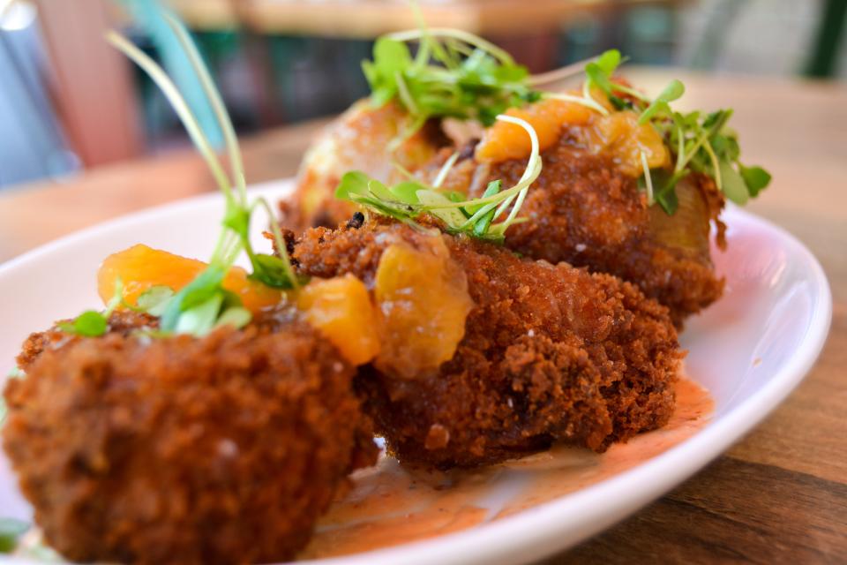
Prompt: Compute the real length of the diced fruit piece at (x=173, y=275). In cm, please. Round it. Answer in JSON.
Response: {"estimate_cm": 3}

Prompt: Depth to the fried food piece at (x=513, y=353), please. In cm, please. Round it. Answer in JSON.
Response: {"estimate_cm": 17}

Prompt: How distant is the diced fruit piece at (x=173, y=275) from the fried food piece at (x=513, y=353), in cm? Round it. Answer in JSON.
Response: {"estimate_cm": 5}

